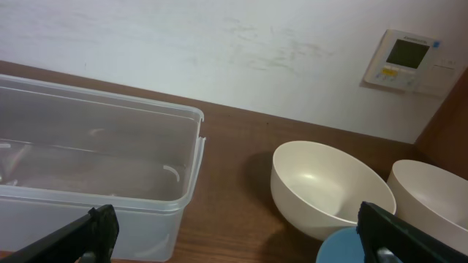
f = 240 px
- What distance is the bowl at (324, 182) from the robot's fingertips? Roughly is fine.
- 351 mm
- How far is it, along the gripper's heading, from the fingertips to the container at (101, 148)? Roughly is fine.
- 241 mm
- Please report the left/right offset of the container at (101, 148) from the gripper. Roughly is fine.
- left: 200 mm
